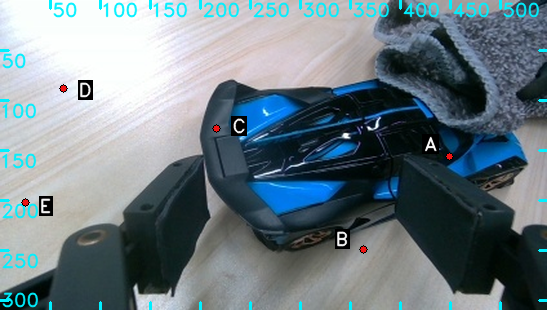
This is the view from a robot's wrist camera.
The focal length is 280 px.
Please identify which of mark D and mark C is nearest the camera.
mark C
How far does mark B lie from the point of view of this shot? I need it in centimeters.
11.8 centimeters
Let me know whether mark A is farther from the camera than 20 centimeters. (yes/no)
no
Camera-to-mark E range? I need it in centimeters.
11.7 centimeters
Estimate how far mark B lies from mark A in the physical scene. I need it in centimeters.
5.0 centimeters
